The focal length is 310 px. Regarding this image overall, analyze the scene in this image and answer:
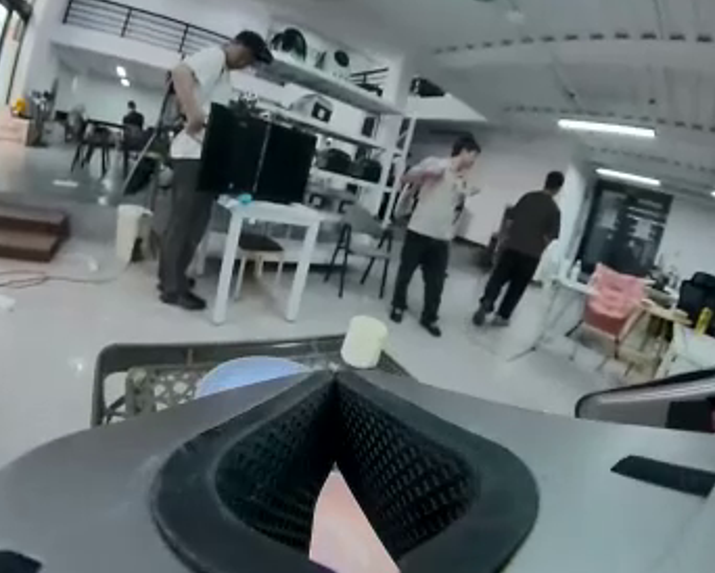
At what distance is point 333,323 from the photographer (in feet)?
7.51

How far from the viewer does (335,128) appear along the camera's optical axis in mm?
2553

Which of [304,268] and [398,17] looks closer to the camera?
[304,268]

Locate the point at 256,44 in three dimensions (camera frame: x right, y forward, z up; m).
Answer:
(-0.549, 1.354, 1.317)

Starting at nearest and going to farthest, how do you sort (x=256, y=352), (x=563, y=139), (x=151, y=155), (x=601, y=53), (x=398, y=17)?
(x=256, y=352), (x=151, y=155), (x=601, y=53), (x=398, y=17), (x=563, y=139)

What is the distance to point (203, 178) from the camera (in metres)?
1.35

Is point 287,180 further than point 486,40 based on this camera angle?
No

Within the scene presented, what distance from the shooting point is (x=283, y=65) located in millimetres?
2123

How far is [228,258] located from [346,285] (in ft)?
4.96

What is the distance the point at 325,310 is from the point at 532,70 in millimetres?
3559

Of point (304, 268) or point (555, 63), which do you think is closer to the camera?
point (304, 268)

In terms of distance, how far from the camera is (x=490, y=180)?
5.67 metres

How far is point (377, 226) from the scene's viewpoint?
2978mm

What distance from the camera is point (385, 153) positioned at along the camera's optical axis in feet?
10.93

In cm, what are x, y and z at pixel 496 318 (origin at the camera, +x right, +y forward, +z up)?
(149.8, 337.5, -38.2)

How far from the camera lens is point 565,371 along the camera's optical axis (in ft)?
8.38

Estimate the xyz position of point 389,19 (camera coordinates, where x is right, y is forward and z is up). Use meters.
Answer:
(0.416, 2.621, 2.806)

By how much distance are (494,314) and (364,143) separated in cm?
230.5

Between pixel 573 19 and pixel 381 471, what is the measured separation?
3.35 m

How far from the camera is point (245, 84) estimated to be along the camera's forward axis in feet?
19.64

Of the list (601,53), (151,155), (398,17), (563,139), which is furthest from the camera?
(563,139)

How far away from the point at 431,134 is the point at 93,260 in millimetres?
5582

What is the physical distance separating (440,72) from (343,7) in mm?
1648
